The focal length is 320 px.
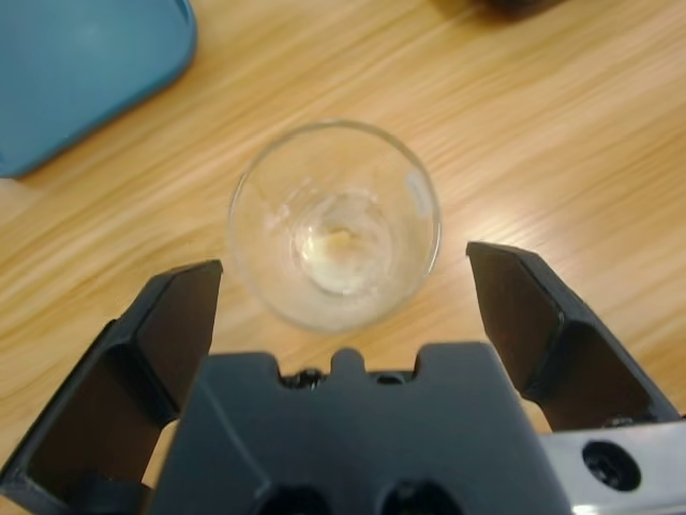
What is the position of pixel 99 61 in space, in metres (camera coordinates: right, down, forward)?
(-0.155, -0.134, 0.192)

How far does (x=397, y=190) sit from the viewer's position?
0.187 meters

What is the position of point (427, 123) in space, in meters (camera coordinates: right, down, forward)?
(0.045, -0.090, 0.185)

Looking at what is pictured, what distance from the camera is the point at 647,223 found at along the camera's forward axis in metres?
0.179

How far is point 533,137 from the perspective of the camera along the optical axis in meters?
0.182

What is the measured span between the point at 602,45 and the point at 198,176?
0.823 ft

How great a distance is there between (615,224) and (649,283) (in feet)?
0.128

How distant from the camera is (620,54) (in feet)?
0.589

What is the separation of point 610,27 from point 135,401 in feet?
0.957

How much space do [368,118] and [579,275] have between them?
0.498 feet

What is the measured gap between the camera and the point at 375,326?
18.8 cm

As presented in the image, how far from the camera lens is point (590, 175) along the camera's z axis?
18.1cm

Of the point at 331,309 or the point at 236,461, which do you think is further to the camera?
the point at 331,309

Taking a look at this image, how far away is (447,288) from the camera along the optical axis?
18.5cm

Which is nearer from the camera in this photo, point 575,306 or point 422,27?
point 575,306

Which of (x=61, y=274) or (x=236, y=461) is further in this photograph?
(x=61, y=274)

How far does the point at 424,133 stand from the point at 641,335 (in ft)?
0.559

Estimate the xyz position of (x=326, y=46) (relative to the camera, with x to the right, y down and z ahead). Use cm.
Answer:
(-1.4, -13.7, 18.8)

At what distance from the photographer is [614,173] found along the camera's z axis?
0.591 ft

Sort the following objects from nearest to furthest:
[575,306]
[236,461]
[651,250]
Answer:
[236,461] → [575,306] → [651,250]

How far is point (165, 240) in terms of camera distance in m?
0.193

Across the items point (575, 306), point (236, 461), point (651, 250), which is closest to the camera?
point (236, 461)

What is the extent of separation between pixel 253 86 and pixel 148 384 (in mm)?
179
